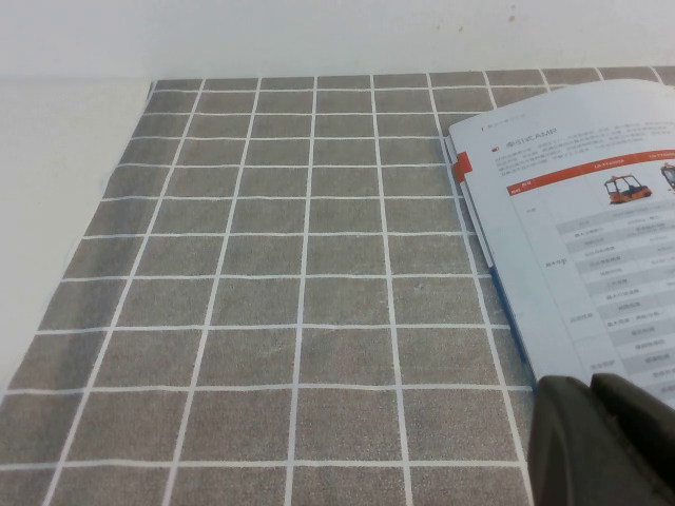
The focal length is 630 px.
**Question:** How far from the camera would you say the surface at x=593, y=51 is in cm?
**Answer:** It's 60.3 cm away.

**Question:** What's the camera depth reading for the surface at x=36, y=214 in cm?
**Answer:** It's roughly 43.0 cm from the lens.

**Question:** Between the surface at x=586, y=18 and the surface at x=338, y=309, which is further from where the shot was taken?
**Answer:** My answer is the surface at x=586, y=18.

**Question:** How far is the surface at x=291, y=122 from the surface at x=338, y=309 in cm?
**Answer:** Roughly 23.4 cm.

